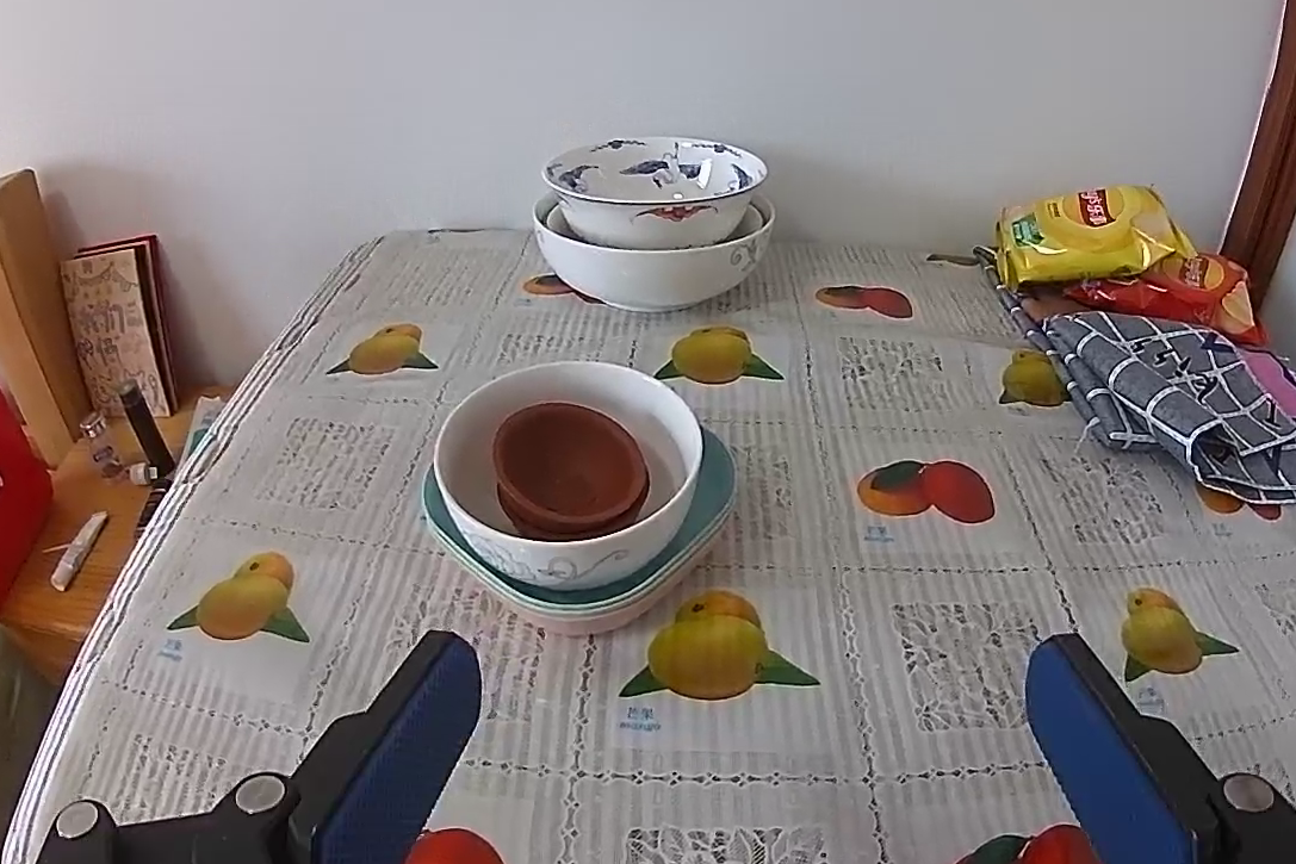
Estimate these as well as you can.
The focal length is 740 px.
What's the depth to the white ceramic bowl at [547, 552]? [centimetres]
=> 28.0 cm
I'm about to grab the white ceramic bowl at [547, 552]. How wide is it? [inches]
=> 4.7 in
